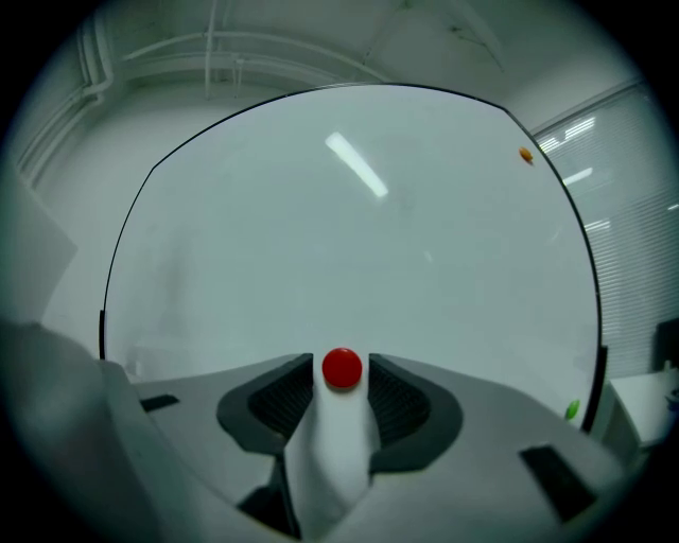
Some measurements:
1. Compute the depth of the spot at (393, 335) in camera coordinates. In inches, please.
Roughly 4.3in.
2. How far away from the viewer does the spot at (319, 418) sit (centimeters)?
Roughly 9.9cm.
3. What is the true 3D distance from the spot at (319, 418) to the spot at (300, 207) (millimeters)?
Roughly 188mm.
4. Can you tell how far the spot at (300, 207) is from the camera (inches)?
Roughly 5.9in.
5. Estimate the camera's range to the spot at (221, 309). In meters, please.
Roughly 0.132m.
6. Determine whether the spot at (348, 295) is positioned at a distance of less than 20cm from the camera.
Yes.
